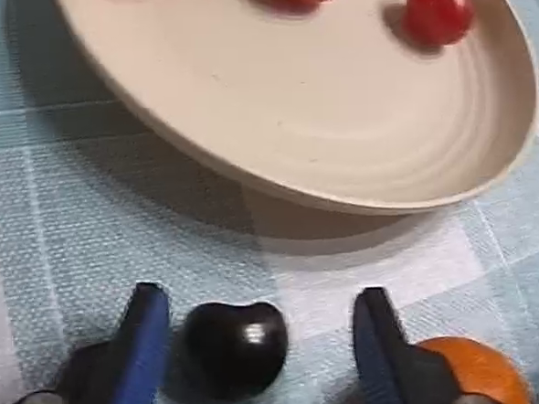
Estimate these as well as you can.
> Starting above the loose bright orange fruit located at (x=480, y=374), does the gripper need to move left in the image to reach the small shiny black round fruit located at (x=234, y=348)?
yes
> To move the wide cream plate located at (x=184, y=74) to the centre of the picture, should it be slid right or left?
right
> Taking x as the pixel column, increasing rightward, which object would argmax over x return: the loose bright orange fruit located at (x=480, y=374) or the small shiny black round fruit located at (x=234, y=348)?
the loose bright orange fruit
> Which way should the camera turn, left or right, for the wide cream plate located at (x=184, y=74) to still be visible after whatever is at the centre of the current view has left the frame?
left
